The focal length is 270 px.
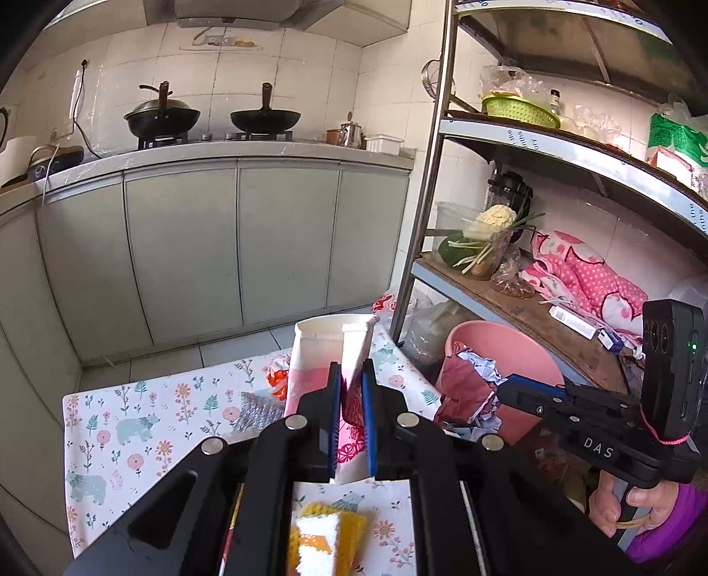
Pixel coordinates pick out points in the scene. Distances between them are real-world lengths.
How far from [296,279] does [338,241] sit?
0.236m

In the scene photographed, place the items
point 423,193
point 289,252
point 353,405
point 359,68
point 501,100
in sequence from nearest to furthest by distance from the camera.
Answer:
1. point 353,405
2. point 501,100
3. point 423,193
4. point 289,252
5. point 359,68

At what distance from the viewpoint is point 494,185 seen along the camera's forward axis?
68.9 cm

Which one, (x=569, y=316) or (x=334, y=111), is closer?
(x=569, y=316)

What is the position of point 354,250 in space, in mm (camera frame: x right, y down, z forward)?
(8, -225, 1194)

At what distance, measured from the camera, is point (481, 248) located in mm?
601

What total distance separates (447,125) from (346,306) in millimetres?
967

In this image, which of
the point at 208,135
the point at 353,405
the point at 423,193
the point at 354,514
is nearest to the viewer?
the point at 353,405

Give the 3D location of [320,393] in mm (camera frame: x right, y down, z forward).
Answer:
(-12, 34, 96)

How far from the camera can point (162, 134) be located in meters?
0.696

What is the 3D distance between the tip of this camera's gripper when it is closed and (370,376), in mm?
29

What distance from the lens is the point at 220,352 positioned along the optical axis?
3.282ft

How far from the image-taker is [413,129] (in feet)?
3.500

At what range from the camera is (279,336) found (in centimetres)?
114.2

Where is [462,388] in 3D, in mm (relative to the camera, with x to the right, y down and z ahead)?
(84, 66, 190)

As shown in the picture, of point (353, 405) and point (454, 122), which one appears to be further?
point (454, 122)

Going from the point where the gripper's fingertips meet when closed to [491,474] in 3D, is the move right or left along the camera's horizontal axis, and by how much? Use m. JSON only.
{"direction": "right", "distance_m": 0.036}

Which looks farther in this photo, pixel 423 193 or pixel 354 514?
pixel 423 193

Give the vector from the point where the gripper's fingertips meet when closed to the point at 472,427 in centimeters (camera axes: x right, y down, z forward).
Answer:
(9.7, 6.7, 5.8)

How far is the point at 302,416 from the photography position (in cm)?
8.1

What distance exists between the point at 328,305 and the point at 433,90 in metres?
0.989

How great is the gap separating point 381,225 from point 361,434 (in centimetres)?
117.4

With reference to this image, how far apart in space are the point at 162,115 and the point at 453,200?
116.0cm

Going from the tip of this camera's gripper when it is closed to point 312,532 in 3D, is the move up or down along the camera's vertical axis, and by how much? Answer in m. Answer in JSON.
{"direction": "down", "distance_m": 0.145}

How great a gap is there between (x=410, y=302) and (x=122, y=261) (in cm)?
106.8

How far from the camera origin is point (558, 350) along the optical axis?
414mm

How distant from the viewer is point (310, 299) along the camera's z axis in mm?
1201
